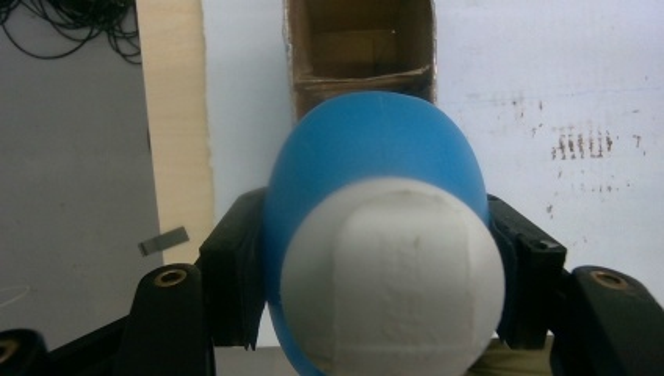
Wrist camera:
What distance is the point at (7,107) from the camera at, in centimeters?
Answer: 110.4 centimeters
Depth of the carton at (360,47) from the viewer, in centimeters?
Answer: 39.7 centimeters
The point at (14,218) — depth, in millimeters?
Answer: 1141 millimeters
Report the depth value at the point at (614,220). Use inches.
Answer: 16.4 inches
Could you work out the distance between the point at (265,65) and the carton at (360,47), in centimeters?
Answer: 11.7 centimeters
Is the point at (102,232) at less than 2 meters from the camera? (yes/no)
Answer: yes
